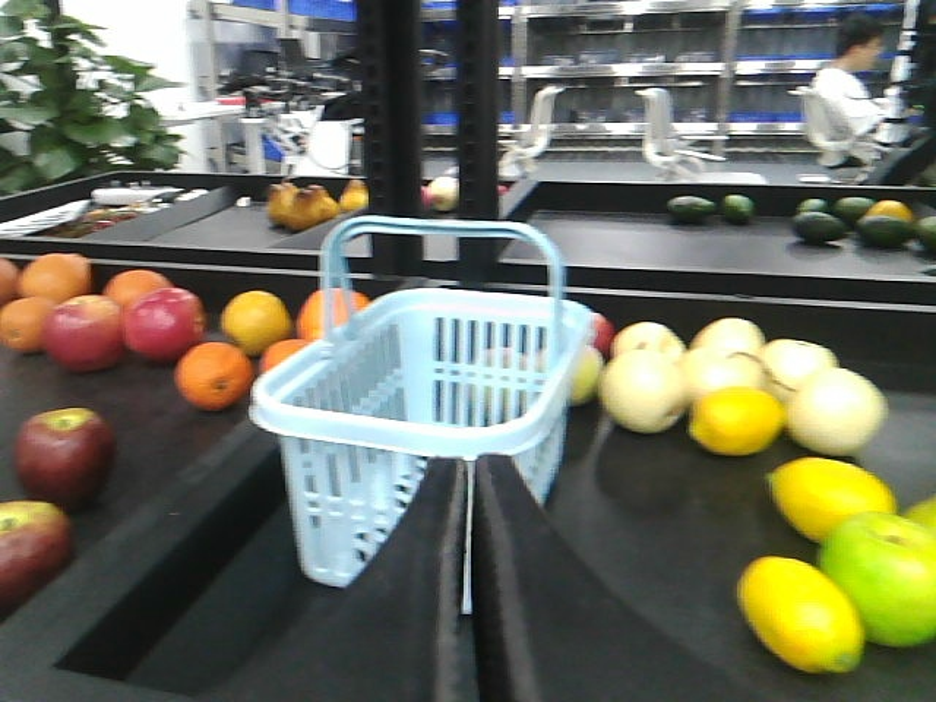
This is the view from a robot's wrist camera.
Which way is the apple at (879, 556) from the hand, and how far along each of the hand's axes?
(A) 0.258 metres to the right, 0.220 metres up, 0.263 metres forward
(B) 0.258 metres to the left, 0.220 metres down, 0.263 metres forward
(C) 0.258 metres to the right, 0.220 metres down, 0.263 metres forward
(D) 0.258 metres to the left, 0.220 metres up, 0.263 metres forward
C

